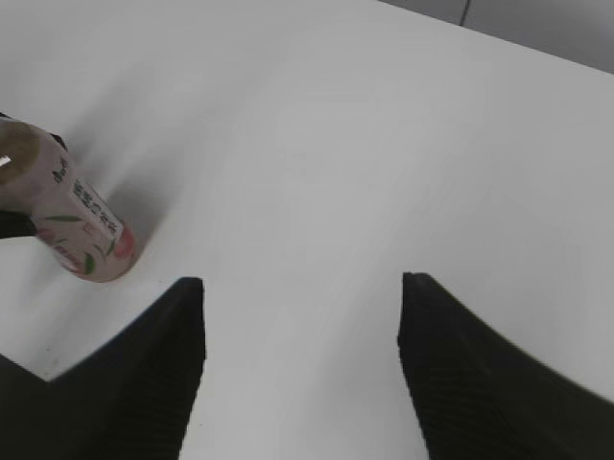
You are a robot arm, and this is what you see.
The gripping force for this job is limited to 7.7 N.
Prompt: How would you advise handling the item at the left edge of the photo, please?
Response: Please grip its rounded sides gently and keep it steady, in case it is full or easily dented.

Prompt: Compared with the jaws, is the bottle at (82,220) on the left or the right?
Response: Left.

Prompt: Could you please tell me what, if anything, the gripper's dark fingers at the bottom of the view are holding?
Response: Nothing; they look empty.

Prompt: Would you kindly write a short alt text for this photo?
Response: A wrist camera view of a mostly bare white surface, with a printed cylindrical container at the left and dark gripper fingers at the bottom.

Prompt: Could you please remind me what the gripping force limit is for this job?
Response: The gripping force limit for this job is 7.7 N.

